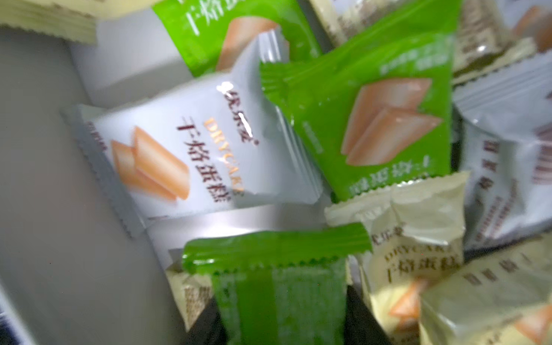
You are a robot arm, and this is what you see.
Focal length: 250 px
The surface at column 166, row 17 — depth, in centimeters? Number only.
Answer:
8.2
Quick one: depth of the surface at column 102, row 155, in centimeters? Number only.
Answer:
9.7
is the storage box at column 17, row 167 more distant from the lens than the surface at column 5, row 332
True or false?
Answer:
False
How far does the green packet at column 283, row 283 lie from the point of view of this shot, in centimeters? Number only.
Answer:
6.9
